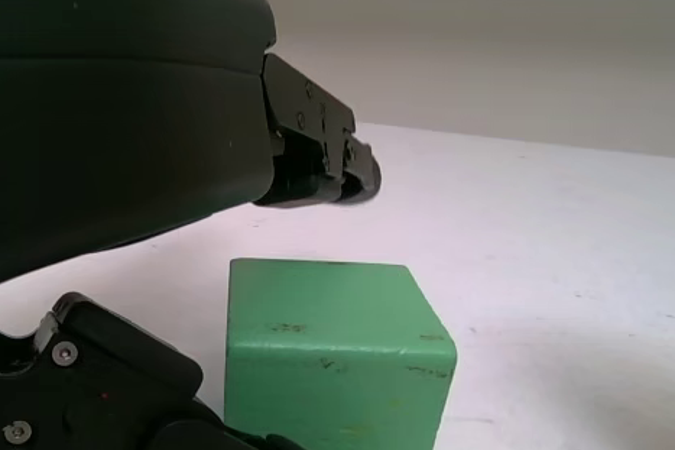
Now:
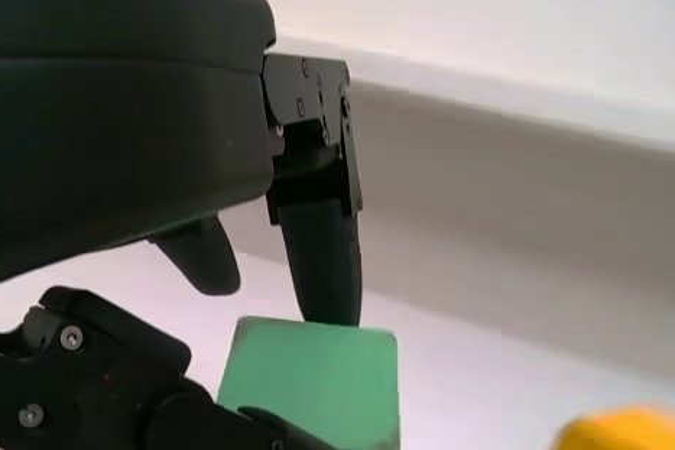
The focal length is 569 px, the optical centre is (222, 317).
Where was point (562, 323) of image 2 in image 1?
out of view
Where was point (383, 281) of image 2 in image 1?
[515, 125]
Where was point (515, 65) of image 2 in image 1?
out of view
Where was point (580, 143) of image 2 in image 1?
out of view
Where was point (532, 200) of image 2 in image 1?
out of view
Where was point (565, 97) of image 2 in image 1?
out of view
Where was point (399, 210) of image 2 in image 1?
[531, 32]
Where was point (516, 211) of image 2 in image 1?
out of view
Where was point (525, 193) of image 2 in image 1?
out of view
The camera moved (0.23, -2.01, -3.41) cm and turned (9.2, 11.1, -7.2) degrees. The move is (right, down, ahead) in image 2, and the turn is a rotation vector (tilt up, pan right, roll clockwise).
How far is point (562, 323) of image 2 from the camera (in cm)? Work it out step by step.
In image 1: out of view, so can't triangulate
Depth by eye ≈ 53.8 cm
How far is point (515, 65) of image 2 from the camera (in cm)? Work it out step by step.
In image 1: out of view, so can't triangulate
Depth by eye ≈ 49.3 cm
